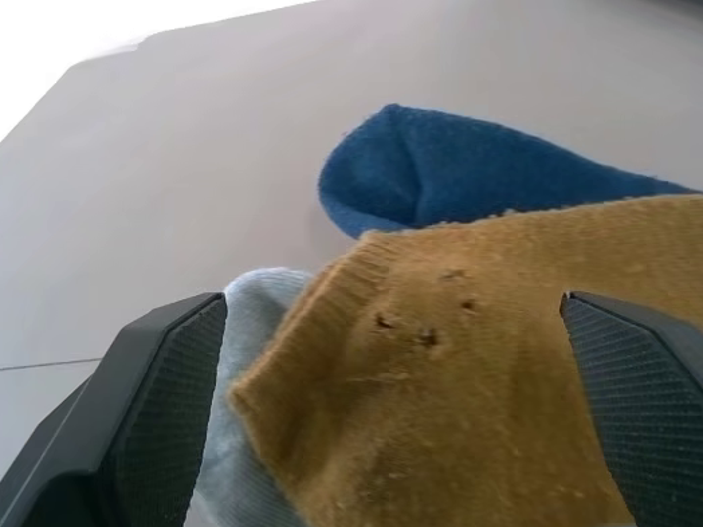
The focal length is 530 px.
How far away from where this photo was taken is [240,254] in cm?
23.2

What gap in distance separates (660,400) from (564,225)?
0.224ft

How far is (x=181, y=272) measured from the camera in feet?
0.765

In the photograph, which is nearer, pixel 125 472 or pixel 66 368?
pixel 125 472

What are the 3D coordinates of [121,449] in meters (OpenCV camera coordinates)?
(-0.027, 0.022, 0.060)

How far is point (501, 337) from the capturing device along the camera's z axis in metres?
0.114

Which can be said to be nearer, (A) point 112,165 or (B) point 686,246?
(B) point 686,246

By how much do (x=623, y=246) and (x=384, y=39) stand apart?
299mm

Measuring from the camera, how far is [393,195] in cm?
20.0

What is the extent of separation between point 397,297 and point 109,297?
162 millimetres

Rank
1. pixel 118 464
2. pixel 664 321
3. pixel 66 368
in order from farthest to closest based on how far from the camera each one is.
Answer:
pixel 66 368, pixel 664 321, pixel 118 464

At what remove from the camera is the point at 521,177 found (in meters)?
0.186

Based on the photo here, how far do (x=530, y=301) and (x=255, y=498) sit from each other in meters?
0.075

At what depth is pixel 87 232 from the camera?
10.86 inches

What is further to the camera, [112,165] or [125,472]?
[112,165]

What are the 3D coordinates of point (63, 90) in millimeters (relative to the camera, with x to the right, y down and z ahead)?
(-255, -154, 462)

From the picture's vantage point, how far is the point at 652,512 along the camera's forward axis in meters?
0.076

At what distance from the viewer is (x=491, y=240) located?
0.135 metres

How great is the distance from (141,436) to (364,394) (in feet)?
0.189

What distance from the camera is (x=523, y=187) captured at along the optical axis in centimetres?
18.6

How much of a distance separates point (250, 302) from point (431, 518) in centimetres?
6.6

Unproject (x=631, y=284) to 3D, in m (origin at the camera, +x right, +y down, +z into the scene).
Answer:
(0.069, 0.005, 0.130)

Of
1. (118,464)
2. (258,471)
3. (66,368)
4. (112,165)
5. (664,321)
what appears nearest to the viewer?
(118,464)
